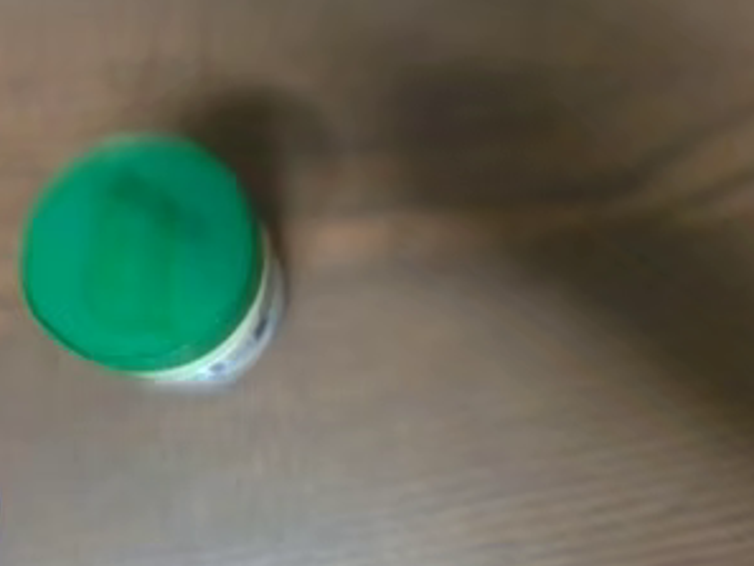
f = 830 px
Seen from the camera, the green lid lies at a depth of 224 mm.
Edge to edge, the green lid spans 65 mm.
